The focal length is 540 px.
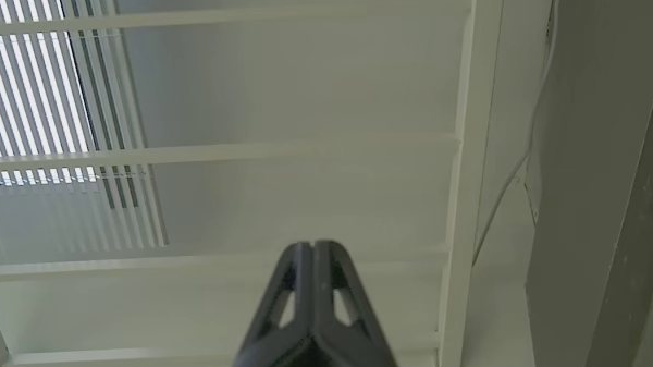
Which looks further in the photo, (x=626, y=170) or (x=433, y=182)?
(x=433, y=182)

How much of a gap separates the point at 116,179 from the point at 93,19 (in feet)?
1.31

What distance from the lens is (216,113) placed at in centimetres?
101.7

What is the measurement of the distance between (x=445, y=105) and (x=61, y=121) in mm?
704

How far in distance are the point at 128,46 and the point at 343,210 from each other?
0.52 m

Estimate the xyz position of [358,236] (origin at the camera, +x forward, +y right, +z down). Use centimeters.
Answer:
(111.3, 6.7, 11.2)

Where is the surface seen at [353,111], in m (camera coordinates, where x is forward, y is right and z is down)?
(1.033, 0.051, -0.136)

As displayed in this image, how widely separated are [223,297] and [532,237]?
62.6 cm

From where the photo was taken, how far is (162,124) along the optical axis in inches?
40.08

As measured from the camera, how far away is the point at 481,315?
103.7cm

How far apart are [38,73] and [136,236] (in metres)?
0.38

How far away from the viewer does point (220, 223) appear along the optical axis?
1097mm

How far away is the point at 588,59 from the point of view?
79.3 centimetres

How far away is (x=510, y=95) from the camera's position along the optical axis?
0.99 m

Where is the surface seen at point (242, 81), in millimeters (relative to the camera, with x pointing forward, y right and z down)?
(997, -157, -190)

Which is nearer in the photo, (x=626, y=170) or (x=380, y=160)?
(x=626, y=170)

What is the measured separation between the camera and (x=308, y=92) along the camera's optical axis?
3.326ft

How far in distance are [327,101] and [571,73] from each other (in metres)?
0.41

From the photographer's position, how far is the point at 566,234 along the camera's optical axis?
874mm

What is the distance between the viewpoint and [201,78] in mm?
990
